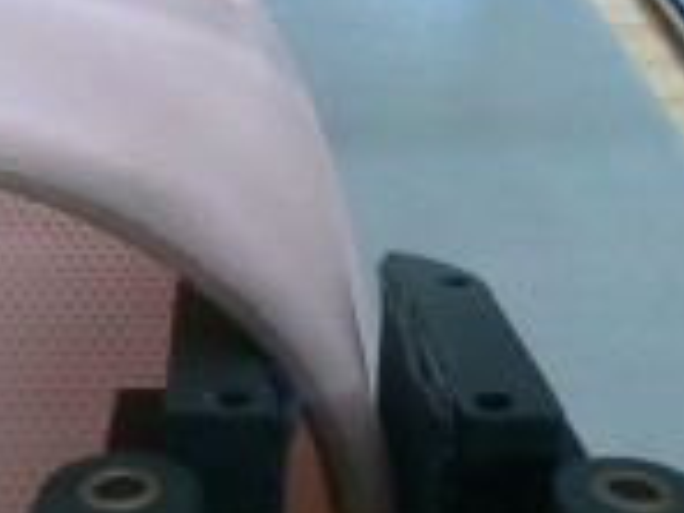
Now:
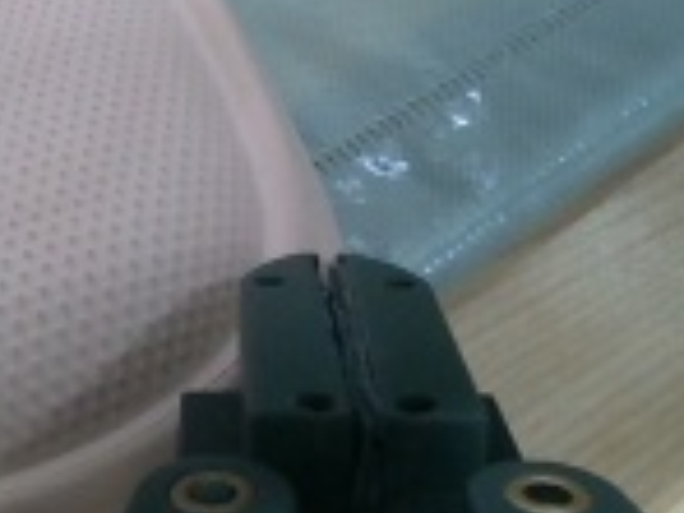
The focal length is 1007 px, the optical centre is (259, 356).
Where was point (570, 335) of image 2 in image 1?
out of view
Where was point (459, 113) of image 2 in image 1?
out of view
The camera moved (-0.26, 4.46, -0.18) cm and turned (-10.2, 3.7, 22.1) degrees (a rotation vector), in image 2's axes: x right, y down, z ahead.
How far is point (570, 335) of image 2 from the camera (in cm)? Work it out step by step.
In image 1: out of view, so can't triangulate
Estimated depth ≈ 15.0 cm
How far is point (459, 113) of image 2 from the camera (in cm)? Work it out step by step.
In image 1: out of view, so can't triangulate
Estimated depth ≈ 16.5 cm
